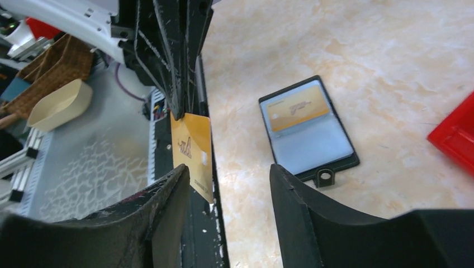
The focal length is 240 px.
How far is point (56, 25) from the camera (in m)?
0.377
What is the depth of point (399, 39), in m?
0.352
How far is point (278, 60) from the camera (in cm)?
43.7
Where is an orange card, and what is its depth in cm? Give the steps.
Location: (192, 151)
Endpoints: (190, 113), (193, 188)
Span in pixels = sqrt((193 - 190)^2 + (188 - 113)^2) = 75 px
Actual span ≈ 5.2 cm
Distance = focal length * actual span / span in pixels = 240 * 5.2 / 75 = 16.6 cm
